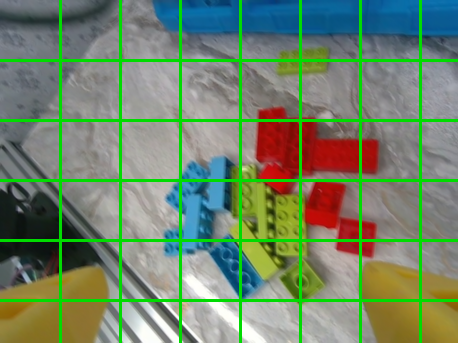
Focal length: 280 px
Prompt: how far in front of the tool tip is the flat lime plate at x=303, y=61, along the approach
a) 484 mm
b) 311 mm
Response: b) 311 mm

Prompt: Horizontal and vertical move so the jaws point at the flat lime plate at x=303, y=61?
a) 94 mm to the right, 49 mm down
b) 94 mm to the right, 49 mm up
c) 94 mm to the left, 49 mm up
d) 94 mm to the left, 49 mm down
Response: b) 94 mm to the right, 49 mm up

